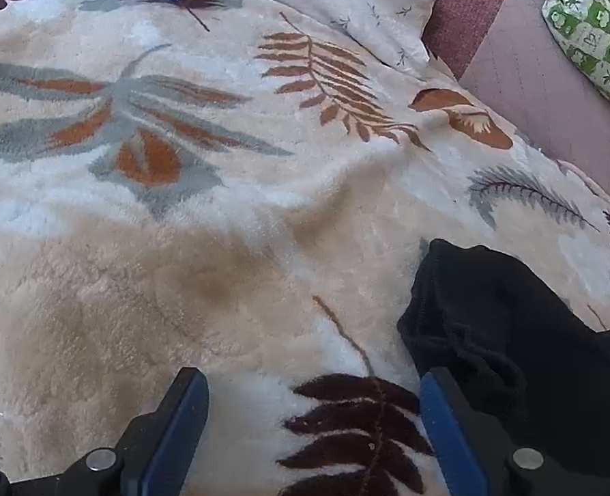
1. Which has the larger depth value, the blanket near (78, 229) or the spot at pixel (2, 336)?
The blanket near (78, 229)
2. At what distance from the camera does the spot at pixel (436, 471) appear? Give it in centimetres. Round it.
Approximately 14 cm
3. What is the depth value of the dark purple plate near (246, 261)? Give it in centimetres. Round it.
I can't see the dark purple plate here.
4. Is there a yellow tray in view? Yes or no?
No
